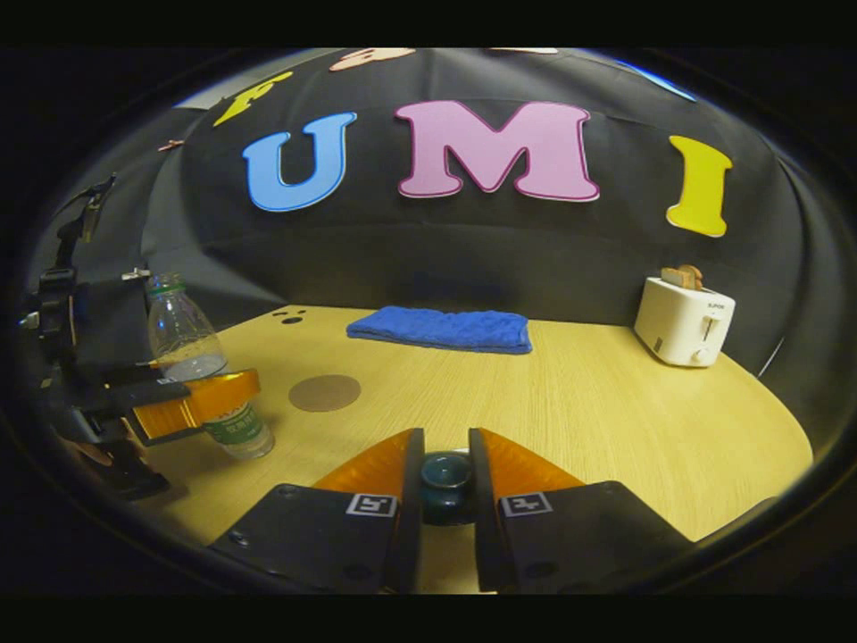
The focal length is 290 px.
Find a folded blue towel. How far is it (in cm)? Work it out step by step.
Position in the image: (440, 328)
Edge pixels: (351, 324), (528, 334)
Apparent span = sqrt((528 - 351)**2 + (334 - 324)**2) = 177 px
Real span ~ 36.6 cm
Distance from the camera = focal length * real span / apparent span = 290 * 36.6 / 177 = 60.0 cm
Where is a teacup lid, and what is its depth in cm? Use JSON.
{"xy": [446, 478], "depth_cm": 10.4}
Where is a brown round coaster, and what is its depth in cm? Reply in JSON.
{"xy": [323, 392], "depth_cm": 37.1}
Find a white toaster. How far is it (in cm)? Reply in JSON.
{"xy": [682, 331], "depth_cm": 37.3}
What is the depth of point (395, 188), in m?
0.527
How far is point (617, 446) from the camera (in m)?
0.247
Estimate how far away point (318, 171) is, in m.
0.512
